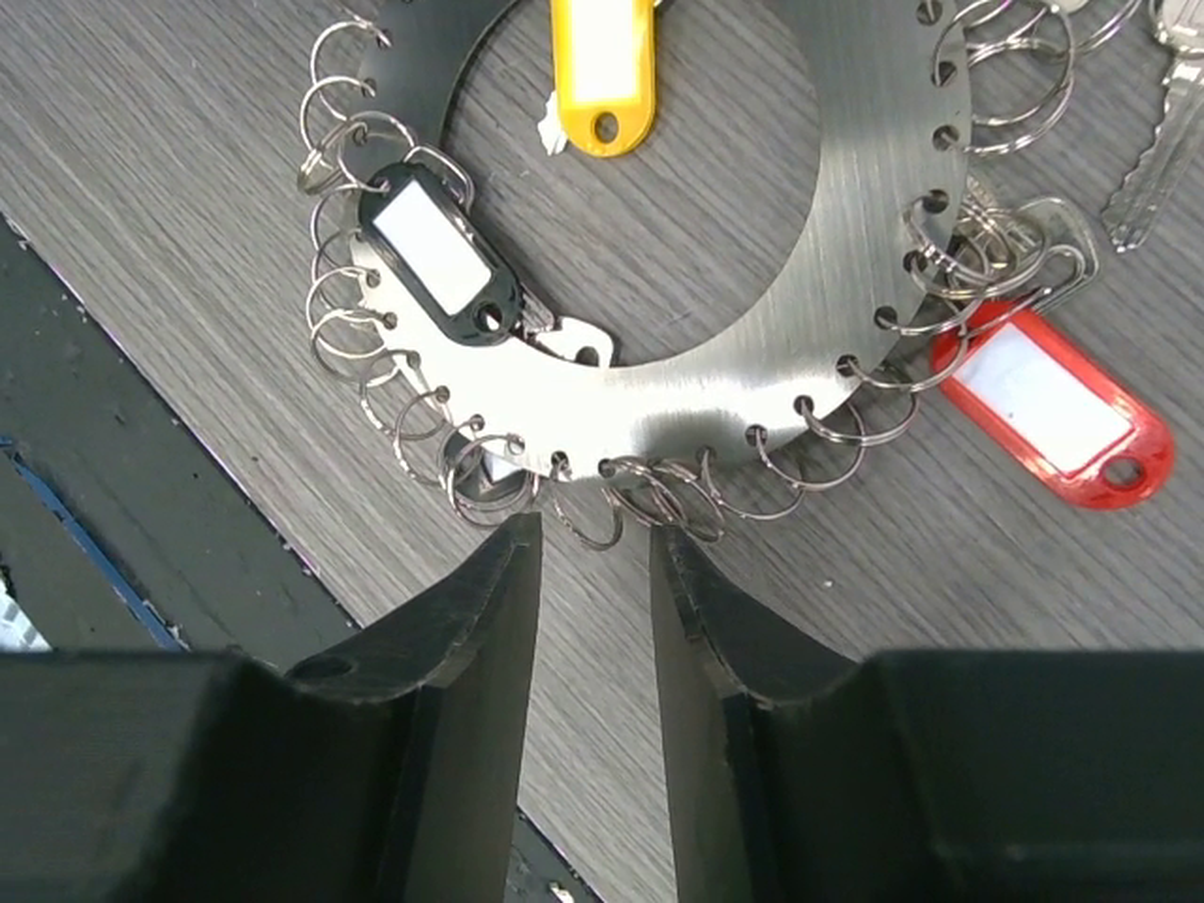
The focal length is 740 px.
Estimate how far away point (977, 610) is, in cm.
15.1
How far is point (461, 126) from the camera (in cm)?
17.2
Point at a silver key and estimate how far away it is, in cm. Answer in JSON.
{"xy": [1135, 207], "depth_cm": 13.1}
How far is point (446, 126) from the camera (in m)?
0.173
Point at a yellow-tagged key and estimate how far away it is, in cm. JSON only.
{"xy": [604, 47], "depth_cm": 15.0}
